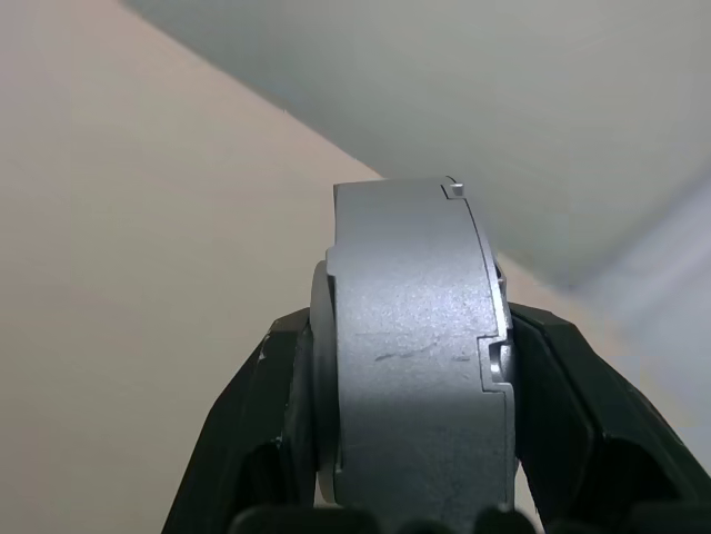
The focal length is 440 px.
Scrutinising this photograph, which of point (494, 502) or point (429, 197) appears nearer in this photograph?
point (494, 502)

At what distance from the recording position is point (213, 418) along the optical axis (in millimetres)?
65

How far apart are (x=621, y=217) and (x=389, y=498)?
0.96 m

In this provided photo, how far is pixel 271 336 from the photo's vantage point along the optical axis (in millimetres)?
82

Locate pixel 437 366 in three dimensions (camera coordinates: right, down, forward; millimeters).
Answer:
(14, 17, 75)

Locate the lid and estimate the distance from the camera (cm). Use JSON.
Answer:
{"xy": [321, 379], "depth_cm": 8.1}

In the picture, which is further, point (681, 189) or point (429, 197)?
point (681, 189)

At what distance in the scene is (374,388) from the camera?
0.240 ft

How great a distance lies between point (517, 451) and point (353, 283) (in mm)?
43

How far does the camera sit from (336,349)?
79 mm

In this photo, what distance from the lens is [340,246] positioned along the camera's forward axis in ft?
0.29

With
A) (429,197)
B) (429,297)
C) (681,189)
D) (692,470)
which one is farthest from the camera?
(681,189)

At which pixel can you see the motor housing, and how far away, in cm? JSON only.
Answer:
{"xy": [412, 367], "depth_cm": 7.4}

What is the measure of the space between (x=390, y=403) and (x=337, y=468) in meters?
0.01

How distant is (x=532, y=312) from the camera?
8.5 cm

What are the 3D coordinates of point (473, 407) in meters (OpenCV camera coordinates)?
(0.020, 0.023, 0.073)

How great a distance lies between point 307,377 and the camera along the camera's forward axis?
0.08 meters

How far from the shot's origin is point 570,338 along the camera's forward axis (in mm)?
74
